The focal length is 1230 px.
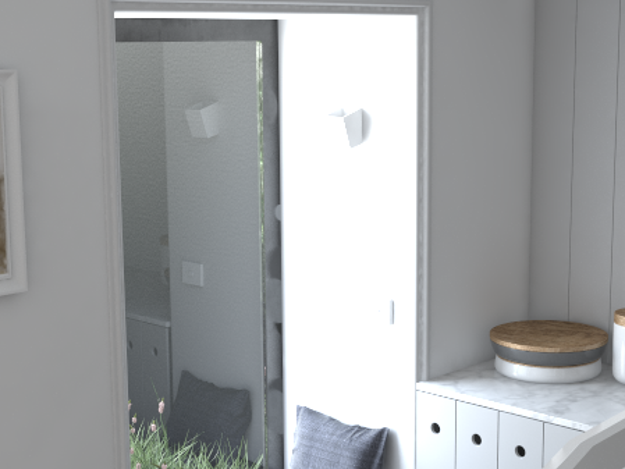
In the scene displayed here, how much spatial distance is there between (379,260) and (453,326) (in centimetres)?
31

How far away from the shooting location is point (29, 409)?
2.72 m

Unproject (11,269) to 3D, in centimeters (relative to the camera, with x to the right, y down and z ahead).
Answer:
(-64, 7, 263)

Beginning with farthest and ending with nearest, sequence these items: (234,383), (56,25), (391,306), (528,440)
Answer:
(234,383), (391,306), (528,440), (56,25)

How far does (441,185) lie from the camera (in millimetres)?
3643

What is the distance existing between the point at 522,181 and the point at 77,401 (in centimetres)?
174

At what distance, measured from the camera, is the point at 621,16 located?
12.0ft

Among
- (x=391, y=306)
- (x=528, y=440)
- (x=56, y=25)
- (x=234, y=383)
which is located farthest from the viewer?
(x=234, y=383)

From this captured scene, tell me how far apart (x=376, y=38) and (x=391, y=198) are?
0.47m

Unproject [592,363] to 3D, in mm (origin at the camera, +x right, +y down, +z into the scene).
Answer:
(839, 388, 3658)

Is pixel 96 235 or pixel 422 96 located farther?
pixel 422 96

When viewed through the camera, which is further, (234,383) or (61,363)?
(234,383)

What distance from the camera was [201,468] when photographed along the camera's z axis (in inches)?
153

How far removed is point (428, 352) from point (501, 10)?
1068 millimetres

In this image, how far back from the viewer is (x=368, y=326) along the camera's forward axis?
378 cm

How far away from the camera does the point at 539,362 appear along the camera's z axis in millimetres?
3605

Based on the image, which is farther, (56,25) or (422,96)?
(422,96)

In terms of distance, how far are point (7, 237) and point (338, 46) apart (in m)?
1.45

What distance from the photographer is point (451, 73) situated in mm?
3618

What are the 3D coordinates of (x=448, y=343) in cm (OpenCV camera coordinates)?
(42, 33, 375)

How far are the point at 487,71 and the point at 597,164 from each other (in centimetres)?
45

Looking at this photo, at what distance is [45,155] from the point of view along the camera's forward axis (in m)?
2.68

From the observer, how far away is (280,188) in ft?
13.1
